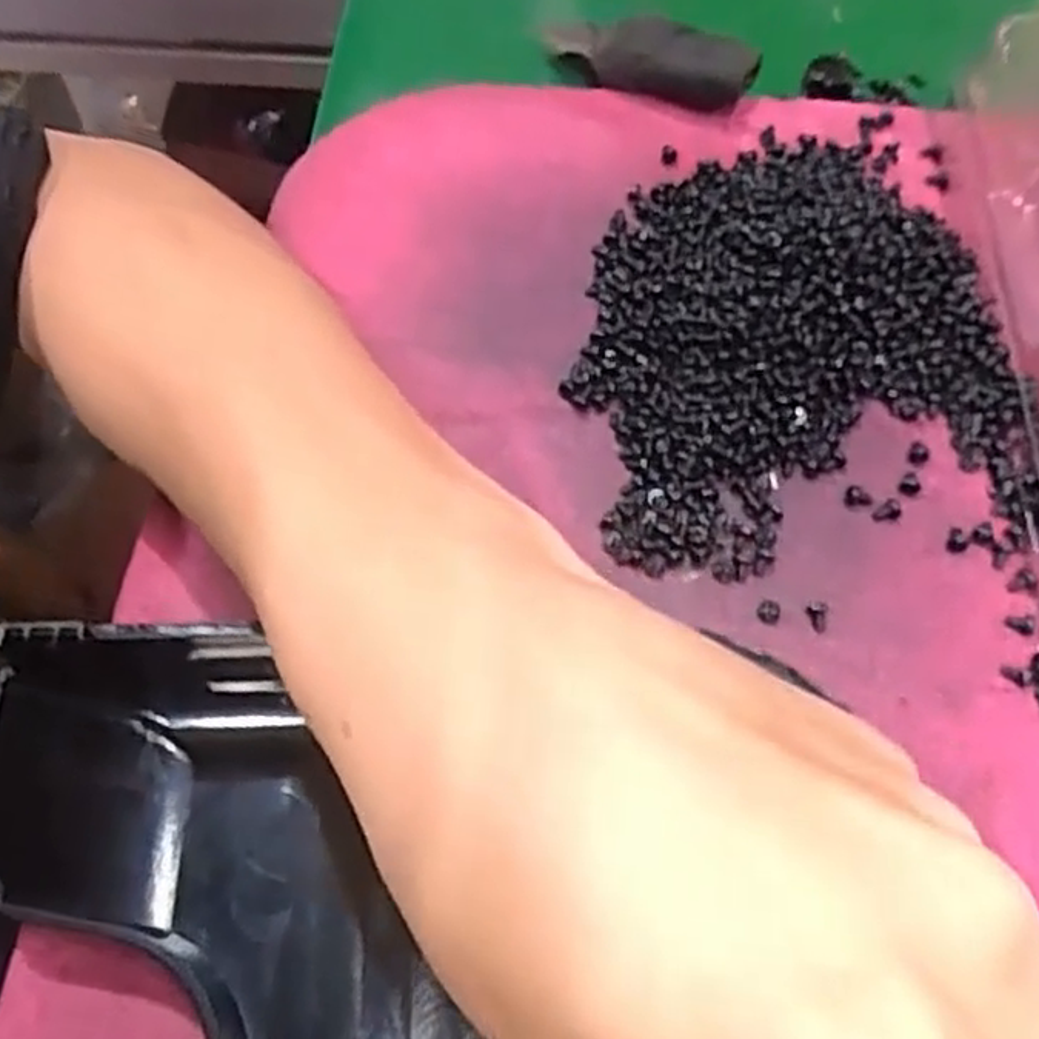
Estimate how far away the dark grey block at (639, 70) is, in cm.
32.9
